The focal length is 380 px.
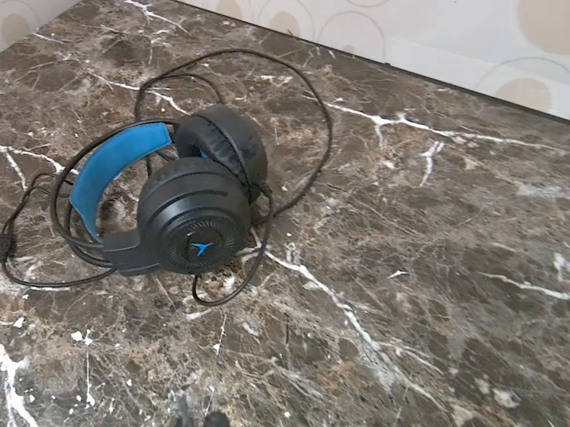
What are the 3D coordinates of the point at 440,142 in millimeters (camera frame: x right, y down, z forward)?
(164, -73, 469)

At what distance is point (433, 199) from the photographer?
0.422 metres

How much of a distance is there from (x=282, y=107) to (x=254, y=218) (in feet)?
0.552

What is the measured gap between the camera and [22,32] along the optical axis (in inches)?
25.71

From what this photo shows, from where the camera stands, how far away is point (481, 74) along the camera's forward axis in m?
0.542

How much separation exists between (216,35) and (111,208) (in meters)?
0.340

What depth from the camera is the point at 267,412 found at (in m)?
0.295

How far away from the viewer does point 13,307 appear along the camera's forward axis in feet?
1.059

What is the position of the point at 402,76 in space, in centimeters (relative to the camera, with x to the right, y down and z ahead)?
(14.3, -16.5, 53.7)

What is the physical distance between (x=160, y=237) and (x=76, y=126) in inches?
11.39

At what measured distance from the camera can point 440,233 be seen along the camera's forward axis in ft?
1.310

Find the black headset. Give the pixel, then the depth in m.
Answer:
(190, 212), 0.286 m

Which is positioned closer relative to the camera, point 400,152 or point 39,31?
point 400,152

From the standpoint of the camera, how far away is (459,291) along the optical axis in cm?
36.6

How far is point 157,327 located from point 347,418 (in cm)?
16.7

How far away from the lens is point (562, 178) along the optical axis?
1.460 feet

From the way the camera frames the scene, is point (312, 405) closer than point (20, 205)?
Yes

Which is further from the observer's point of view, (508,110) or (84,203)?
(508,110)
